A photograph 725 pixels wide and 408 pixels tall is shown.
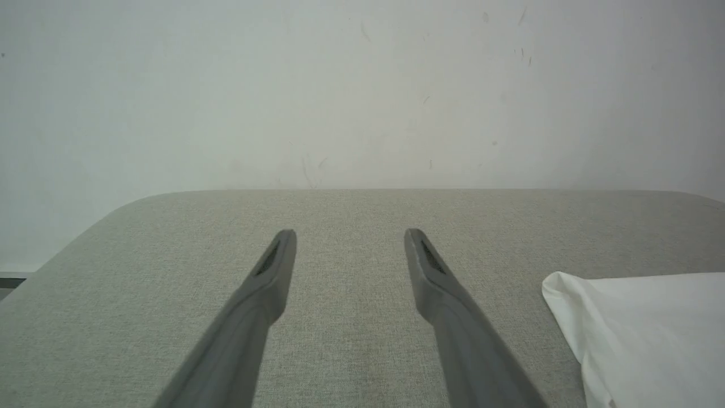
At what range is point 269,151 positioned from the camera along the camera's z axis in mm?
573

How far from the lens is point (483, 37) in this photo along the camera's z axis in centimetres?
48.4

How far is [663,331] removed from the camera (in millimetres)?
199

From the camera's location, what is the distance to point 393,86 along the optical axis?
51.9 cm

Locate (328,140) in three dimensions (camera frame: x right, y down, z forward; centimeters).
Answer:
(-6.4, -11.3, 56.4)

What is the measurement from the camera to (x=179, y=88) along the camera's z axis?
509 millimetres

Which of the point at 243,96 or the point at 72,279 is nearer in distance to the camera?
the point at 72,279

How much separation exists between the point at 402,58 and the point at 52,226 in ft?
2.934

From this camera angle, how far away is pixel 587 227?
32.8 centimetres

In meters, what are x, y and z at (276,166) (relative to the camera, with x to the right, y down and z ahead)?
(-0.177, -0.063, 0.588)

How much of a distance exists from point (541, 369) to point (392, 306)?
11.1cm

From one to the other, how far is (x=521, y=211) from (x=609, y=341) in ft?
0.640

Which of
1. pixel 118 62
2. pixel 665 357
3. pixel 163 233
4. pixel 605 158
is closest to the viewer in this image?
pixel 665 357

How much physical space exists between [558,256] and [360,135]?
0.390 meters

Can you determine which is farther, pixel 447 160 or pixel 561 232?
pixel 447 160

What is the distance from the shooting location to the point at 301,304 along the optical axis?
0.790ft

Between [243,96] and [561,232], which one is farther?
[243,96]

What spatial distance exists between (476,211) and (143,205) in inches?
19.05

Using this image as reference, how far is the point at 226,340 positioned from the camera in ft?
0.202

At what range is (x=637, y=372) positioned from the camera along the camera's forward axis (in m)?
0.176

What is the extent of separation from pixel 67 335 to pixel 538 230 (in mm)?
477

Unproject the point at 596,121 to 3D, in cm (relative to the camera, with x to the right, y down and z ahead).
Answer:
(49.0, -15.5, 56.1)

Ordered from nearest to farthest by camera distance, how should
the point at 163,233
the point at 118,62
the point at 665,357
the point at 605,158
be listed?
the point at 665,357
the point at 163,233
the point at 118,62
the point at 605,158
